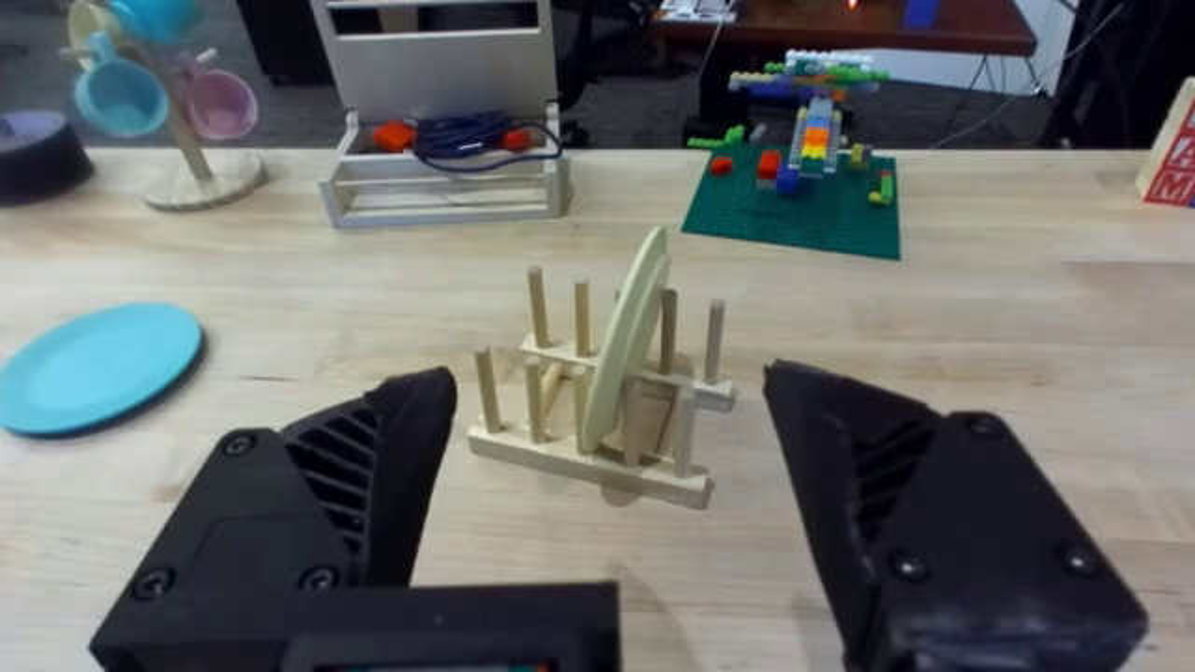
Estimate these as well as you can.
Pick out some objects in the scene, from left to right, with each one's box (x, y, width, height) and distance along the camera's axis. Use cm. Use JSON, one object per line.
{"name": "blue plate", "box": [0, 302, 204, 133], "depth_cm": 42.1}
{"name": "black round object", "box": [0, 110, 93, 95], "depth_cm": 58.7}
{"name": "wooden mug tree", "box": [60, 0, 207, 211], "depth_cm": 60.0}
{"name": "blue mug", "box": [75, 32, 95, 106], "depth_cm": 51.8}
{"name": "pink mug", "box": [179, 54, 79, 86], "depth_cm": 58.9}
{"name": "white wooden box", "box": [312, 0, 256, 228], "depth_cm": 56.7}
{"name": "dark blue cable", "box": [413, 112, 149, 62], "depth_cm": 55.2}
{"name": "lego brick model", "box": [469, 228, 267, 282], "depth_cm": 31.7}
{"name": "yellow plate", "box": [579, 228, 91, 226], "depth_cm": 28.4}
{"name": "green lego baseplate", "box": [682, 146, 218, 113], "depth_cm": 54.0}
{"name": "lego brick model", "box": [682, 50, 218, 209], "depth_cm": 56.4}

